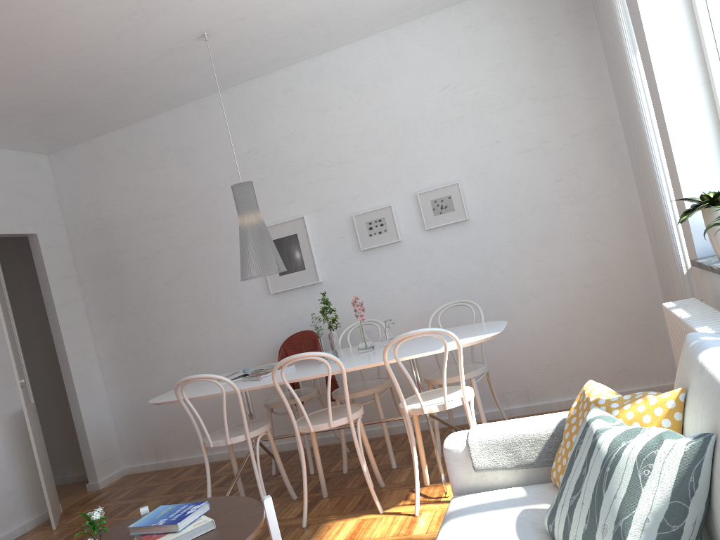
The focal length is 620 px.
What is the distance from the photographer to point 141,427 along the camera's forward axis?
5.44 meters

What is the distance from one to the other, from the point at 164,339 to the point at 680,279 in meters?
3.96

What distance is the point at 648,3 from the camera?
2992mm

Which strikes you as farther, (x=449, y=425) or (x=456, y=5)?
(x=456, y=5)

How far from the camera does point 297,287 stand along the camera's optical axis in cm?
482

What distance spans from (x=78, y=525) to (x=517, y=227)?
369 cm

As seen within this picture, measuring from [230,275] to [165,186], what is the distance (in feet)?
3.07

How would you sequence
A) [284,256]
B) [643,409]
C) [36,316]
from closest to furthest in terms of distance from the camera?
[643,409], [284,256], [36,316]

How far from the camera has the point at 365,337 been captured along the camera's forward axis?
3.81 m

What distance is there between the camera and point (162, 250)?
17.1 feet

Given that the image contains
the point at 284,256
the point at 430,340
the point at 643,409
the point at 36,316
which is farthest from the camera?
the point at 36,316

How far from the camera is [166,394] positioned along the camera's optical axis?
13.4 ft

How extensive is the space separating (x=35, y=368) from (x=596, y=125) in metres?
5.17

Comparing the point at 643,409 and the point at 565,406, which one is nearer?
the point at 643,409

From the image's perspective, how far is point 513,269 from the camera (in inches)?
172

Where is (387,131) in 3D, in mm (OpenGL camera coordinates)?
(203, 1088, -4551)

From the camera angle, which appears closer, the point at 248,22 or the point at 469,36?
the point at 248,22

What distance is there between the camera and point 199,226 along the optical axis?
16.7 ft

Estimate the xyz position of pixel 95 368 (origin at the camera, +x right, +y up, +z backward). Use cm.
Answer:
(-232, -77, -548)

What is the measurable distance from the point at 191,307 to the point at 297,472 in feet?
5.58

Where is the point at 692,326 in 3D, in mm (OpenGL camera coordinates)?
(1217, -167, -2284)

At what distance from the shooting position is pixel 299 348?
4.67 metres

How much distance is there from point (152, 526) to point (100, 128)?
4254 mm
